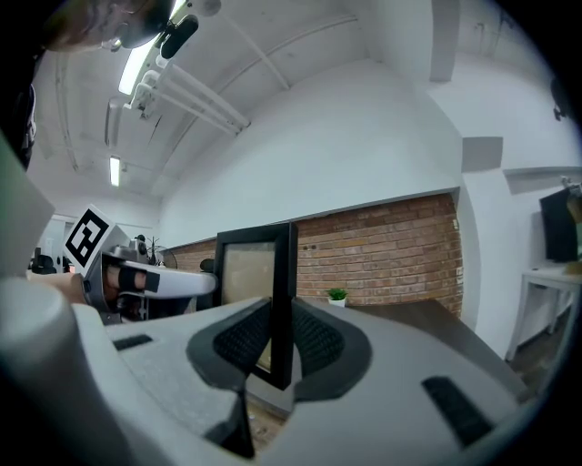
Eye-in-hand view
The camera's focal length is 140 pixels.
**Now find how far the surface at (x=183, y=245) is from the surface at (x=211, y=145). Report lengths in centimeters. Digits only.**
182

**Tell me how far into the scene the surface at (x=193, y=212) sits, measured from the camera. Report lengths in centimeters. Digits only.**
196

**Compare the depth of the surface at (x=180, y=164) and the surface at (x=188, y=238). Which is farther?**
surface at (x=180, y=164)

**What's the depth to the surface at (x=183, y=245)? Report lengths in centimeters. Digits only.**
214

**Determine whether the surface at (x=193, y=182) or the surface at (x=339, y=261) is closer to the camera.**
surface at (x=339, y=261)

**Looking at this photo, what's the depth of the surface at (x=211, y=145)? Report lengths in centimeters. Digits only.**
195

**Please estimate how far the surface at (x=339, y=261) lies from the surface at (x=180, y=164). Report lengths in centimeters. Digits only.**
334

